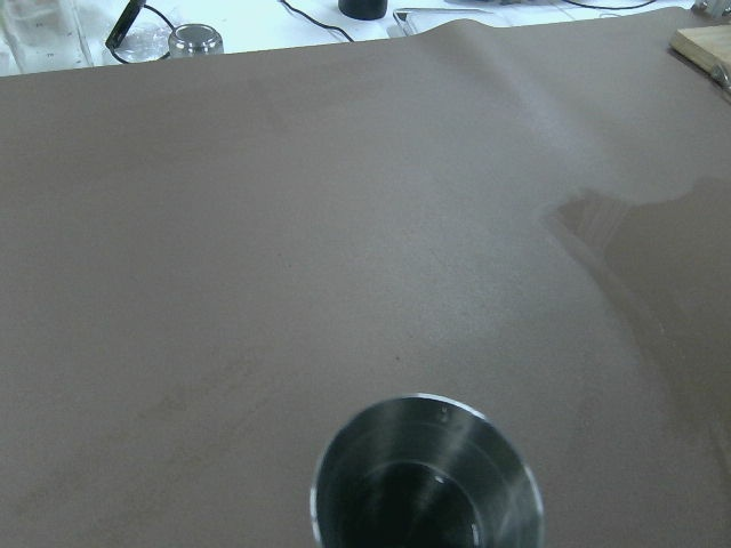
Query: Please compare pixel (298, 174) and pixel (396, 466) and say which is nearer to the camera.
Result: pixel (396, 466)
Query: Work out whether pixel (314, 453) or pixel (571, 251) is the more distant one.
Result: pixel (571, 251)
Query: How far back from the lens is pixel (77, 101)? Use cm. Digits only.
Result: 38.1
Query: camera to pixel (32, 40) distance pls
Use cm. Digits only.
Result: 42.5
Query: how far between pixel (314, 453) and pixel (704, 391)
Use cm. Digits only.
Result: 20.0
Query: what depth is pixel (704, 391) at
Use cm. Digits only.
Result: 27.0
